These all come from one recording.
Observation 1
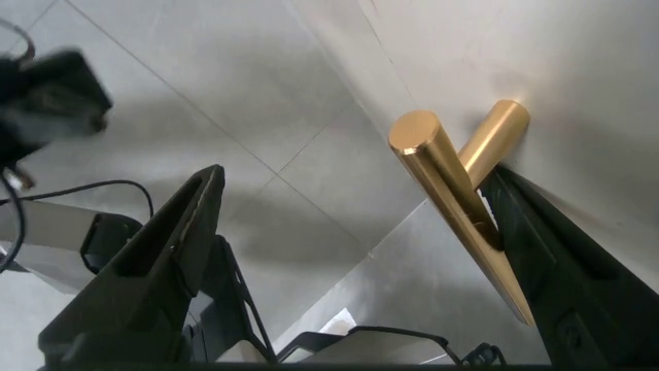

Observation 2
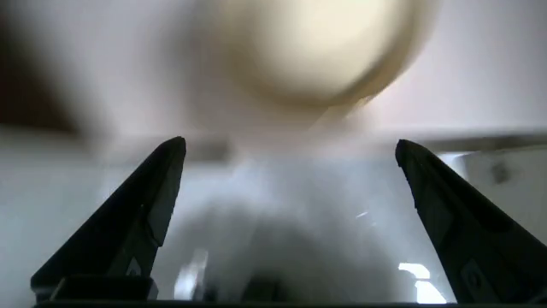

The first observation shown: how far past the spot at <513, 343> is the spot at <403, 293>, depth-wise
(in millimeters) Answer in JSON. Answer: {"result_mm": 166}
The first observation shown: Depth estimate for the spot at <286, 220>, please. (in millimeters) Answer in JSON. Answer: {"result_mm": 713}
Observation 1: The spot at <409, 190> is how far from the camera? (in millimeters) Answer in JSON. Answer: {"result_mm": 799}
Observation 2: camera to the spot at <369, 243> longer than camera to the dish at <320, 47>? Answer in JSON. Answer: {"result": true}
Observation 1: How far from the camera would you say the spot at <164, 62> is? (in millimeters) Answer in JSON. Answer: {"result_mm": 459}
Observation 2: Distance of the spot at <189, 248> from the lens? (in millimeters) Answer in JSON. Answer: {"result_mm": 669}
